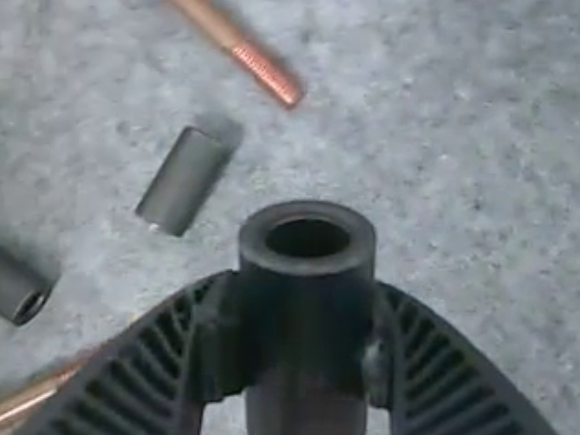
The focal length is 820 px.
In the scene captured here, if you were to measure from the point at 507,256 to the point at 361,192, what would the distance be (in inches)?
2.09

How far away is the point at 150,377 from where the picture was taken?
11.0 centimetres

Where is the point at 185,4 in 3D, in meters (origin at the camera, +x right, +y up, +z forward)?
(-0.035, 0.072, 0.279)

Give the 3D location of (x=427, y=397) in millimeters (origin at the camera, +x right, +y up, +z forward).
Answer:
(17, -23, 105)

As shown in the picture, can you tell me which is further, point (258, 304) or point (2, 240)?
point (2, 240)

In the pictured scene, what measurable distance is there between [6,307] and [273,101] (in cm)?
11.2

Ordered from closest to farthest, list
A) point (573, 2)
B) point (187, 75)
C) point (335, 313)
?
point (335, 313), point (573, 2), point (187, 75)

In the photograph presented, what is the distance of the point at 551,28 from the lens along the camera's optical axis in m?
0.269

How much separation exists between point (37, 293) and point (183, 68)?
0.090 metres

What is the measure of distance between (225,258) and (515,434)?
19.5cm

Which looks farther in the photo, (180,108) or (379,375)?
(180,108)

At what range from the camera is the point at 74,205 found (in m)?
0.294

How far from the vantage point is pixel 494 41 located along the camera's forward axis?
272 millimetres

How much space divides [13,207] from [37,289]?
3.4 cm

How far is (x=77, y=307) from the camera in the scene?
0.292 metres

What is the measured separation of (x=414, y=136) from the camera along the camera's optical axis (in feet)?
0.903

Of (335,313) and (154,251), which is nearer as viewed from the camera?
(335,313)

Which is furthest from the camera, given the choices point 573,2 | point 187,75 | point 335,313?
point 187,75

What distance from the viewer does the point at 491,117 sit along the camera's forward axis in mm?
271

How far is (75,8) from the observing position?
11.63 inches

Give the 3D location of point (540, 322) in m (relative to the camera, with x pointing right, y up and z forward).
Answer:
(0.082, -0.034, 0.267)

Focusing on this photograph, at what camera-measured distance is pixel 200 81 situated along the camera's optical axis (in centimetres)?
28.8

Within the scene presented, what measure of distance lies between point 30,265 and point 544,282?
0.175 metres
